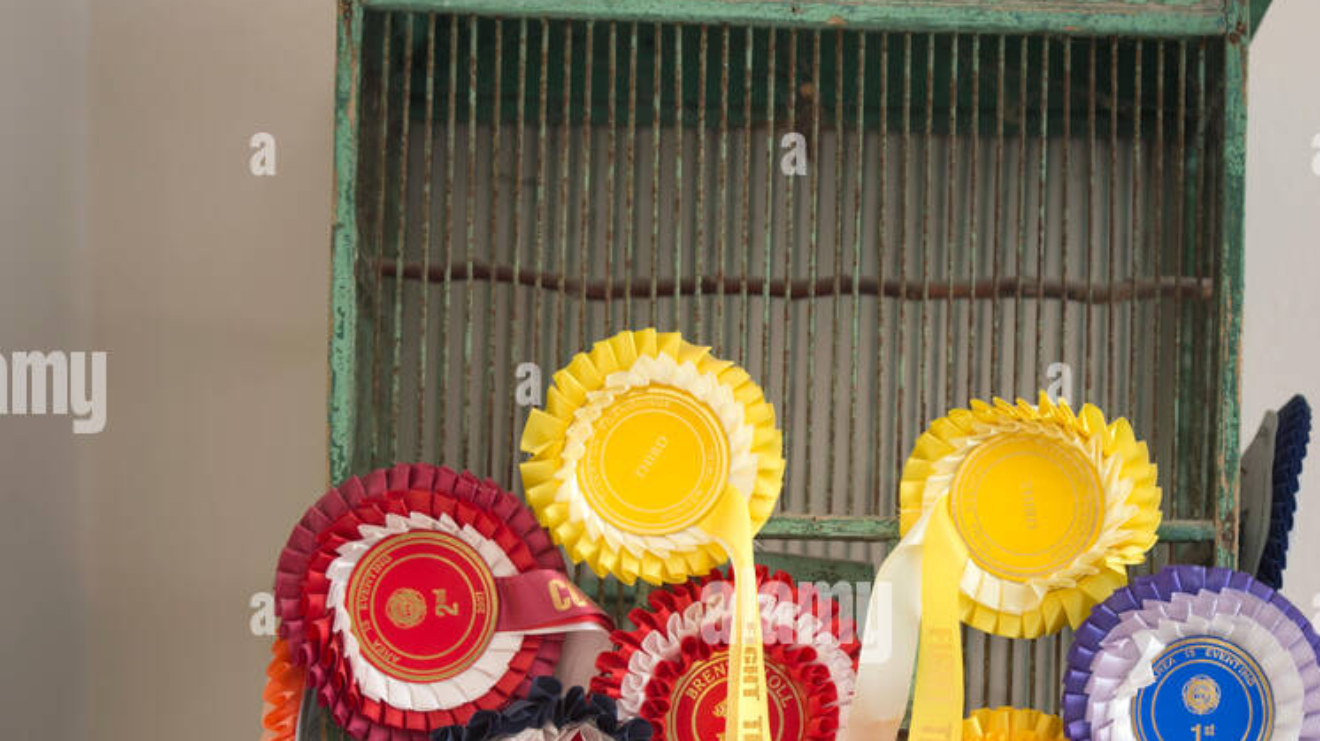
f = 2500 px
How far back from the lens is the green wooden birdcage?
a: 218.7 centimetres
b: 111.8 centimetres
c: 57.2 centimetres
b
